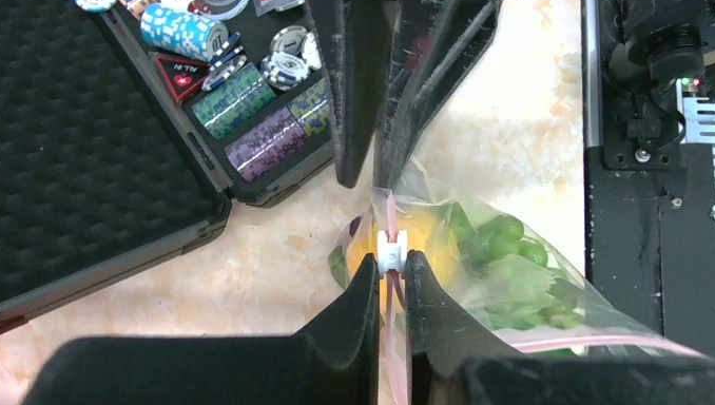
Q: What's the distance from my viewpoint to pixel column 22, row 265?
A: It's 34.6 centimetres away.
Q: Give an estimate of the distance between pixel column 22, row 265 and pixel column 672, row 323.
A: Looks like 52.5 centimetres.
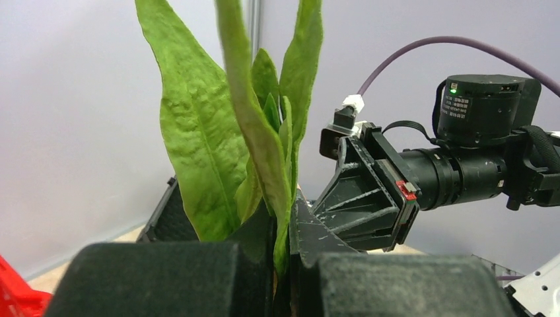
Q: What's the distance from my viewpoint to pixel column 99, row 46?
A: It's 55.6 centimetres away.
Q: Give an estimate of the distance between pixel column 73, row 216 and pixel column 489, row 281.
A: Looks like 75.2 centimetres.
